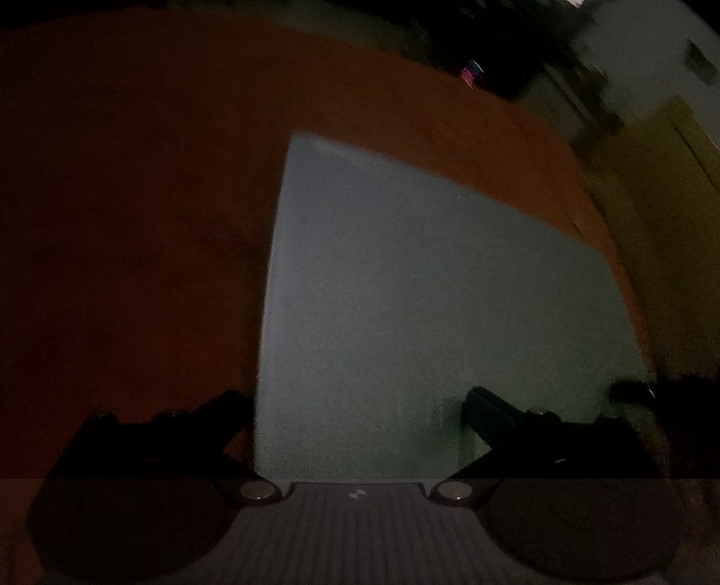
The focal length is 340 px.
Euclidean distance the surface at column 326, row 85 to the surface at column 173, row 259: 12.8 inches
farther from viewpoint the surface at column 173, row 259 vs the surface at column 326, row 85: the surface at column 326, row 85
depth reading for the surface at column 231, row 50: 13.9 inches
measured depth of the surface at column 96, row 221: 7.8 inches
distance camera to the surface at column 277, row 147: 11.5 inches
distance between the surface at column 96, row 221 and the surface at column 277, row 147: 7.0 inches
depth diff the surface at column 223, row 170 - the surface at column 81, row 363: 4.0 inches
